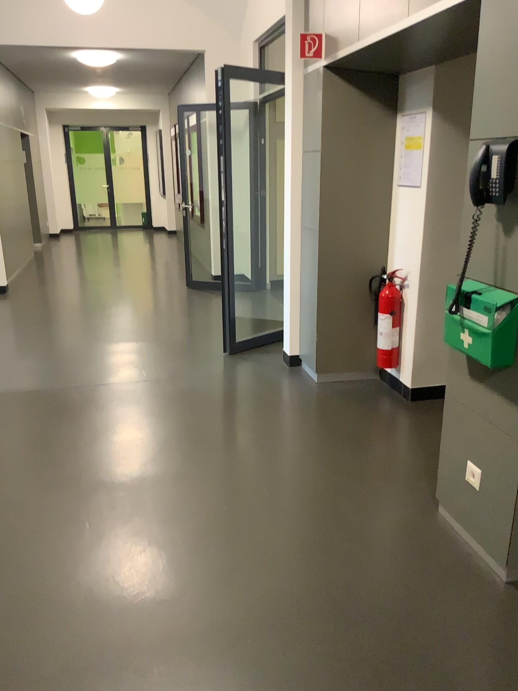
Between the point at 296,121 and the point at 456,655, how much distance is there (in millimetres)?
3290

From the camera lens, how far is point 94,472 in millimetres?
2936

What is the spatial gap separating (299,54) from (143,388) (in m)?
2.41

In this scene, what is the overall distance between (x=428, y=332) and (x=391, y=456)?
0.98 metres

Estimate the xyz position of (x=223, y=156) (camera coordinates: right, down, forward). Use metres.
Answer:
(-0.26, -1.38, 4.38)

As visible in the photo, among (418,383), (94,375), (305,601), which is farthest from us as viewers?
(94,375)

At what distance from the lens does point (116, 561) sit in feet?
7.47

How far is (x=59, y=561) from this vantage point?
228 cm

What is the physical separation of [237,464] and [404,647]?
52.5 inches

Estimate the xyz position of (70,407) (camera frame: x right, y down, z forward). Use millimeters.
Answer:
(-1217, 451, 3723)

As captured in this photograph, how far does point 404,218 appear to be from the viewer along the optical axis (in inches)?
149

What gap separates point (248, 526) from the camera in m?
2.49

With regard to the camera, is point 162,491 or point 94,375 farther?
point 94,375

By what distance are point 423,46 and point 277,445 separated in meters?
2.23

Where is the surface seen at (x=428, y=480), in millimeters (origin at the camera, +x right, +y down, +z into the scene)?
(850, 708, 2854)

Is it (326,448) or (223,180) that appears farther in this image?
(223,180)

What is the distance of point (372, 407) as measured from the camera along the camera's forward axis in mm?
3734

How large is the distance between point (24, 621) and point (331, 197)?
2.93 metres

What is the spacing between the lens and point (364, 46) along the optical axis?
2.92m

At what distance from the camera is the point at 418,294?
3656 mm

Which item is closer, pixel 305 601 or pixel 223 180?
pixel 305 601

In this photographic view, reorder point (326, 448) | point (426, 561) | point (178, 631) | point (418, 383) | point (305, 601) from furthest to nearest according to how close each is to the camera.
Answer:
point (418, 383), point (326, 448), point (426, 561), point (305, 601), point (178, 631)

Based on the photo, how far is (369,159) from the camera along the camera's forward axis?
12.3ft
